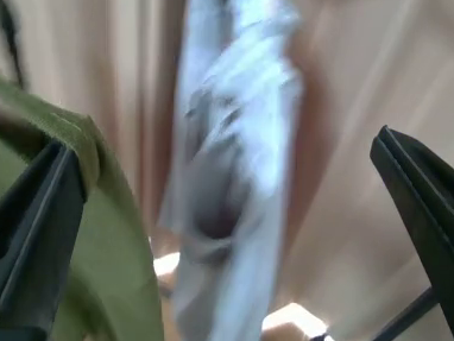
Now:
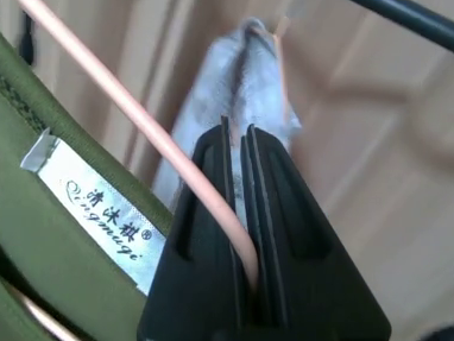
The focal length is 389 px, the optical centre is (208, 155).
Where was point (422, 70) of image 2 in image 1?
out of view
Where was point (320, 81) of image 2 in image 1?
out of view
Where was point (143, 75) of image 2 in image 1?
[132, 17]
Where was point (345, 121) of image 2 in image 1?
[360, 15]
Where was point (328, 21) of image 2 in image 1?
out of view
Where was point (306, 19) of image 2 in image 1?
out of view
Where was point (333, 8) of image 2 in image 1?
out of view
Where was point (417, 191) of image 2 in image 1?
out of view
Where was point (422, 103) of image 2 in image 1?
out of view
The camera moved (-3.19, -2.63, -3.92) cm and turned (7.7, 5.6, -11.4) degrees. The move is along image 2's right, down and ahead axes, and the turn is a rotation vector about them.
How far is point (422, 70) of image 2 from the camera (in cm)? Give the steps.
Same point in image 1: out of view, so can't triangulate
Depth by eye ≈ 52.5 cm
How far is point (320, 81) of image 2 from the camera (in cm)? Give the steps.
Same point in image 1: out of view, so can't triangulate
Depth by eye ≈ 57.6 cm
